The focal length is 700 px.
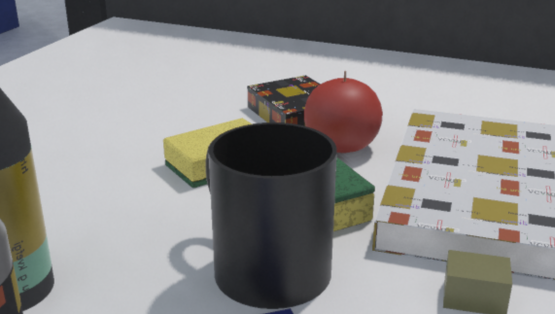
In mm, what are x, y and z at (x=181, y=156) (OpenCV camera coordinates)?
(-85, -1, 619)

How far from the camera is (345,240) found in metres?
0.543

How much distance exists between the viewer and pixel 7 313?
1.075ft

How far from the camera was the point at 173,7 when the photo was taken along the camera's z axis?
1071 millimetres

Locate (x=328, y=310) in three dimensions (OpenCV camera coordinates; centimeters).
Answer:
(3.4, 10.3, 46.8)

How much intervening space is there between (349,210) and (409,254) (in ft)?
0.193

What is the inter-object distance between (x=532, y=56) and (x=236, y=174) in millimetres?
607

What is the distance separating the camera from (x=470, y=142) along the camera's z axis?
0.640 metres

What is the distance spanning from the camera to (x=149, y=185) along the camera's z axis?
0.623m

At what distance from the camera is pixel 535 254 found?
49.4 centimetres

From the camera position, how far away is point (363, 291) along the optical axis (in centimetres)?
48.7

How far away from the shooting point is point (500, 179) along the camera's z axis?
1.890 ft

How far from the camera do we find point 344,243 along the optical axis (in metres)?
0.540

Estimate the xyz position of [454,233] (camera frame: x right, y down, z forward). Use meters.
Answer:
(0.129, 0.056, 0.506)
